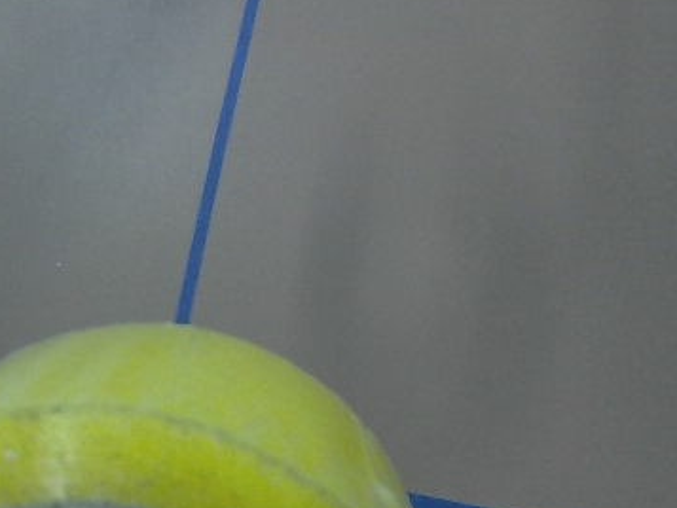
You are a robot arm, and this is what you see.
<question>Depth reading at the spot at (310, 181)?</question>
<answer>roughly 483 mm</answer>
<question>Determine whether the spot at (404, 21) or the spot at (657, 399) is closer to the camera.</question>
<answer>the spot at (657, 399)</answer>
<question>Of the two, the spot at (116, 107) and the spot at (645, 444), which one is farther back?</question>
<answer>the spot at (116, 107)</answer>
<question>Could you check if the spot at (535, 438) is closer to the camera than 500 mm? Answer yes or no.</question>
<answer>yes</answer>
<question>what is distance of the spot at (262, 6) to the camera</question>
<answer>roughly 557 mm</answer>
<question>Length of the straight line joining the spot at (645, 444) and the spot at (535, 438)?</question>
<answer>roughly 44 mm</answer>
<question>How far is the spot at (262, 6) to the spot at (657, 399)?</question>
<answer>roughly 350 mm</answer>
